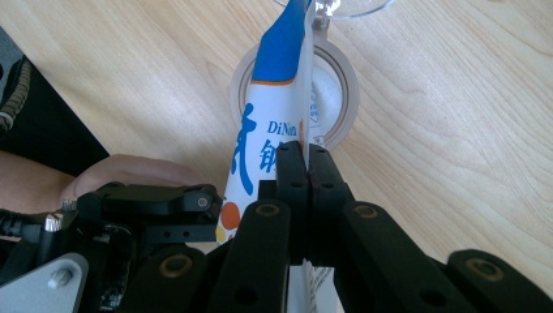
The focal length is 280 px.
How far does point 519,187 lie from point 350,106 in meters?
0.193

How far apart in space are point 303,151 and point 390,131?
175mm

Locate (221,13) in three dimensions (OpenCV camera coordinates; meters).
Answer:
(-0.052, -0.134, 0.265)

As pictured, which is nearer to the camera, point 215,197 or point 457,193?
point 215,197

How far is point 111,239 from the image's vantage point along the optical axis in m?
0.141

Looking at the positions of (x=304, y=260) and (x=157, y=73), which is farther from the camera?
(x=157, y=73)

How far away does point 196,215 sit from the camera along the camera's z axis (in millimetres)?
152

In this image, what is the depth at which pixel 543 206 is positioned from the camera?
245 millimetres

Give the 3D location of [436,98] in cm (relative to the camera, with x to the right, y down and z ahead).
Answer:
(14.1, -5.1, 24.8)

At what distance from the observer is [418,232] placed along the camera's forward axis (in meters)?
0.259

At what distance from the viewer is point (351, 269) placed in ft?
0.228

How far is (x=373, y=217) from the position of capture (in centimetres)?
7.1

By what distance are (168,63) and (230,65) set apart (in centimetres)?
6.2

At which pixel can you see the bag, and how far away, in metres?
(261,142), 0.134 metres

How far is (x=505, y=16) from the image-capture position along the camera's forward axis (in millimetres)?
236

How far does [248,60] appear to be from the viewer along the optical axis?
174mm

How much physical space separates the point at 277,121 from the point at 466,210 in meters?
0.218

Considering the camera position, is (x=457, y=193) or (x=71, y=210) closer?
(x=71, y=210)
